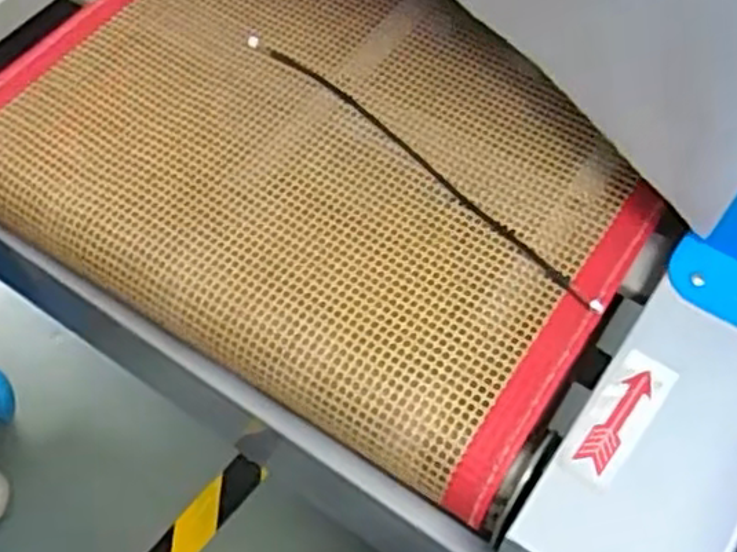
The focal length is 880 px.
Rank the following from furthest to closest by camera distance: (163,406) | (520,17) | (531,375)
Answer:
(163,406) > (520,17) > (531,375)

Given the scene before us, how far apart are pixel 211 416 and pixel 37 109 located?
550 millimetres

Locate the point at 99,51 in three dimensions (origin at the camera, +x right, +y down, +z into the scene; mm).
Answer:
(-170, -142, 556)

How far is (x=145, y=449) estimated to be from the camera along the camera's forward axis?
1.028m

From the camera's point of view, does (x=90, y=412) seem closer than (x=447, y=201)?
No

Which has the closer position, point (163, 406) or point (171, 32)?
point (171, 32)

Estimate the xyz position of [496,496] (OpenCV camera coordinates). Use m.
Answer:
(0.061, 0.104, 0.417)

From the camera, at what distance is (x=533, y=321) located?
452 mm

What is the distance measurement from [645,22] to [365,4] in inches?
8.57

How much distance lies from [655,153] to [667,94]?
0.110 feet

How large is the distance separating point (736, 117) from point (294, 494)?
2.316 ft

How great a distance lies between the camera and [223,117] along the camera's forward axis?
544 mm

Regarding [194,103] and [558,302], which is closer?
[558,302]

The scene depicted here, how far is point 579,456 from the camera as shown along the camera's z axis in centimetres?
40.0

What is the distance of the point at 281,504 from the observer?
3.204 feet

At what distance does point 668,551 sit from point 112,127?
1.290 ft

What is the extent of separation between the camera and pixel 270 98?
0.540 meters

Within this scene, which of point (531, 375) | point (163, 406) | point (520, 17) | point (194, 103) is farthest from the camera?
point (163, 406)

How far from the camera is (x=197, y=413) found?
1.027 meters

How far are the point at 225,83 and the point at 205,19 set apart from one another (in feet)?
0.183

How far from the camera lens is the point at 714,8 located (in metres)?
0.377

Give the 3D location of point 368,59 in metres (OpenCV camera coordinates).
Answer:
(0.000, -0.137, 0.551)

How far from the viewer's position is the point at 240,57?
0.553m
